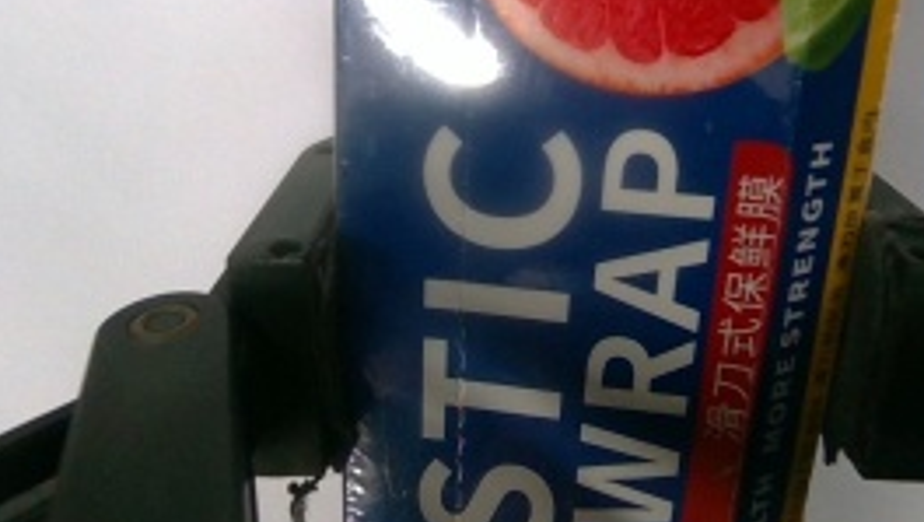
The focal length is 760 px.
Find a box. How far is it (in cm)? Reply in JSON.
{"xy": [610, 169], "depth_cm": 7.3}
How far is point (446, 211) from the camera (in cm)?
7.6
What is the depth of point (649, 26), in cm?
7.0
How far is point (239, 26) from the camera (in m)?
0.171
